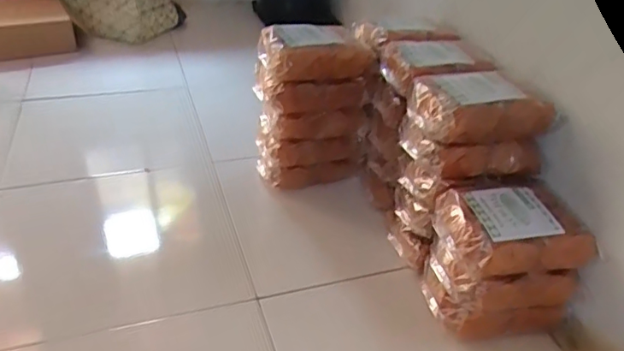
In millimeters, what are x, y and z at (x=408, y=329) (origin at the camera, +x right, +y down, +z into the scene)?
(135, 215, 751)

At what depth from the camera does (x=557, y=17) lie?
1.22 m

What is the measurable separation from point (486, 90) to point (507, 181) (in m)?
0.14

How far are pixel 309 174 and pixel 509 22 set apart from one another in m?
0.61

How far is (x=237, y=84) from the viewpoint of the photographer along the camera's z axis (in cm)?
155.8

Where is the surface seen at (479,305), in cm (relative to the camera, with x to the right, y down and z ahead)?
(22.1, 17.1, 70.5)

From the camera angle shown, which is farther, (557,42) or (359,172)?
(557,42)

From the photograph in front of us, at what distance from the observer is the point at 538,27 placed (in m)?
1.24

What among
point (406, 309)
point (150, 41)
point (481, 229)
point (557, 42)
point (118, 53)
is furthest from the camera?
point (150, 41)

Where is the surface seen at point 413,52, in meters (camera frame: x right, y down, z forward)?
(0.170, -0.206, 0.897)

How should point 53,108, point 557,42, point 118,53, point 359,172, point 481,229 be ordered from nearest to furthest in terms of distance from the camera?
1. point 481,229
2. point 359,172
3. point 557,42
4. point 53,108
5. point 118,53

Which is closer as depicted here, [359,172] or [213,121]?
[359,172]

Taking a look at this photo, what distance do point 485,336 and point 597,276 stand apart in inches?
6.53

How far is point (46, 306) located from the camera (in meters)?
1.44

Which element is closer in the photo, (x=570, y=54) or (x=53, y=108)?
(x=570, y=54)

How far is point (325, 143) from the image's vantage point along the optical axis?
999 mm

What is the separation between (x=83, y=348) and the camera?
0.72 m

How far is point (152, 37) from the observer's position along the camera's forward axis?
5.935 ft

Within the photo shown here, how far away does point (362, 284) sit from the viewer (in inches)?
31.78

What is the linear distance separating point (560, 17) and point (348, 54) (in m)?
0.61

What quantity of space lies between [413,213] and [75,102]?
101.2 cm

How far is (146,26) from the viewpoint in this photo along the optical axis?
174.7 cm

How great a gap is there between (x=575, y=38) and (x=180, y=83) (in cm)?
99.3
